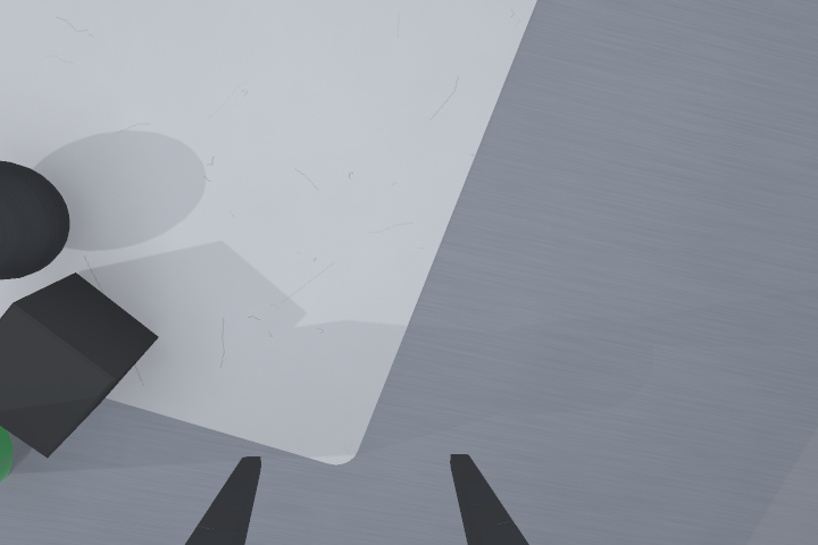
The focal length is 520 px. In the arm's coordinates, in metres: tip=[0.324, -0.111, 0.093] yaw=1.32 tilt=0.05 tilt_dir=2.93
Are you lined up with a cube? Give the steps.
Cube: at (51, 361)
Where the gripper would land: (356, 372)
Offset right in the image ~ -0.105 m
Offset up in the image ~ 0.025 m
Image right, in the arm's axes = (cos(yaw), sin(yaw)) = (cos(1.32), sin(1.32)) = (0.248, 0.969)
Image up, in the arm's axes = (-sin(yaw), cos(yaw)) = (-0.969, 0.248)
Move = offset right * image right + offset up * image up = -0.105 * (0.248, 0.969) + 0.025 * (-0.969, 0.248) = (-0.050, -0.096) m
New position = tip + move = (0.324, -0.111) + (-0.050, -0.096) = (0.274, -0.207) m
Length of the move = sqrt((-0.050)**2 + (-0.096)**2) = 0.108 m
Lined up (within 0.02 m)? 0.108 >= 0.02, so no
